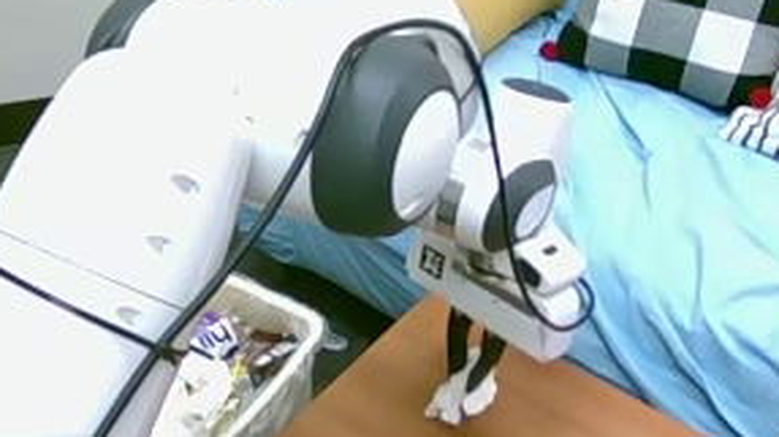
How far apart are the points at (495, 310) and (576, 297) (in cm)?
8.5
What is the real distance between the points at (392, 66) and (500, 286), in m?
0.558
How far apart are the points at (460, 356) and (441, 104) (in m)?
0.640
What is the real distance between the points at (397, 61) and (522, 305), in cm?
55.0
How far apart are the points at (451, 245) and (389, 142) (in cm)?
58.3
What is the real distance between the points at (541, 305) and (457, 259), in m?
0.118
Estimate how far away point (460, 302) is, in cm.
110.6
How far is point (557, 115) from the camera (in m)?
0.941
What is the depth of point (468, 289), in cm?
109.1
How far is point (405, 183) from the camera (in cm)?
52.6
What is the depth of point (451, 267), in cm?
109.9
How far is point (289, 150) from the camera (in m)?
0.531
